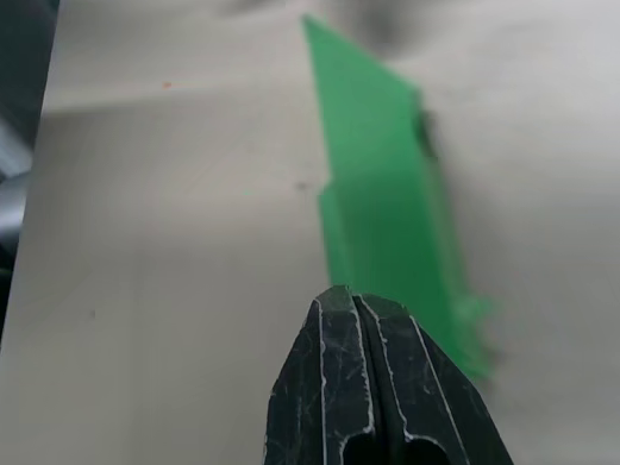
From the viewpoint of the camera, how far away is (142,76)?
0.210 metres

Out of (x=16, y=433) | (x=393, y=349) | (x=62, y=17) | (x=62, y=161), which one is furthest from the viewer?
(x=62, y=17)

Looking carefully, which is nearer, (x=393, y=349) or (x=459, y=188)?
(x=393, y=349)

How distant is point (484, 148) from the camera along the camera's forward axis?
0.162m

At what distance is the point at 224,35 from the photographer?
0.214 meters

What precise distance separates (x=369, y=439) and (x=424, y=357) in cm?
1.6

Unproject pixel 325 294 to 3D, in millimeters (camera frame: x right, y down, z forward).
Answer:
(3, 12, 90)

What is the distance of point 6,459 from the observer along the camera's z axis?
0.468 ft

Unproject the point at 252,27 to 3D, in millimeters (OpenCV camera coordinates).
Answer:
(-26, -92, 213)

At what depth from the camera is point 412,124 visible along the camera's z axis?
171mm

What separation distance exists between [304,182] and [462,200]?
0.184 feet

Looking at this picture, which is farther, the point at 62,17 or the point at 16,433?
the point at 62,17

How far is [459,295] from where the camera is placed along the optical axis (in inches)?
5.47

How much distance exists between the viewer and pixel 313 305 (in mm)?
81

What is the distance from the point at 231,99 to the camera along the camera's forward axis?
196 millimetres

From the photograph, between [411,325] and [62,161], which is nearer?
[411,325]

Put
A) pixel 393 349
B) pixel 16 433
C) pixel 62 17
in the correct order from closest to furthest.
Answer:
pixel 393 349
pixel 16 433
pixel 62 17

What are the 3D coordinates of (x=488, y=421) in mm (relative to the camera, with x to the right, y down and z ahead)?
(24, 26, 61)

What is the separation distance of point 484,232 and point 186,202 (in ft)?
0.349

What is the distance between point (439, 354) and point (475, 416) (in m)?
0.011

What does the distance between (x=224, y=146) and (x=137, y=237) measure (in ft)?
0.157

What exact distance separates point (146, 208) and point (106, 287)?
33mm

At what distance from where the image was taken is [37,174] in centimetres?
19.3
